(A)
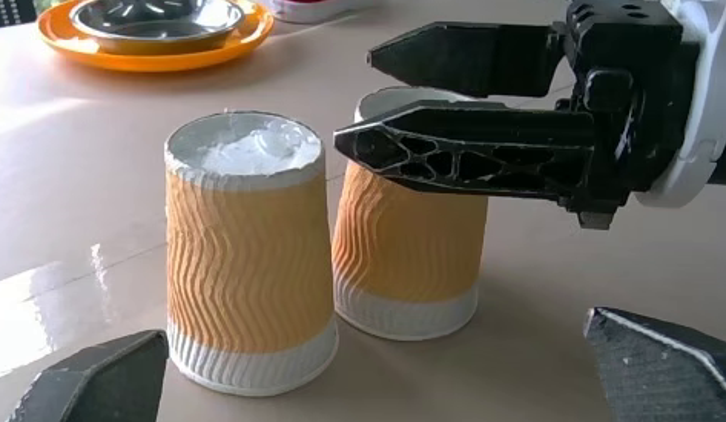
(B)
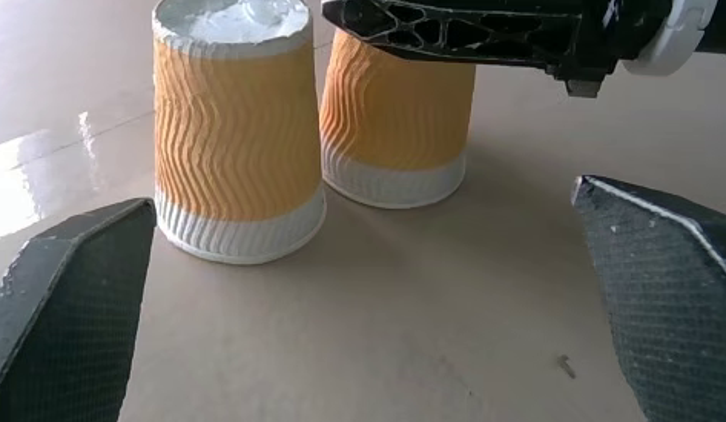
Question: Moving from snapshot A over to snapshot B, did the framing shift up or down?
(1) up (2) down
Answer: 2

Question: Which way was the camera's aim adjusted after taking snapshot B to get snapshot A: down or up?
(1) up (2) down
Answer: 1

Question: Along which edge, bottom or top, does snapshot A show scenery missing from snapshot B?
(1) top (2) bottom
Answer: 1

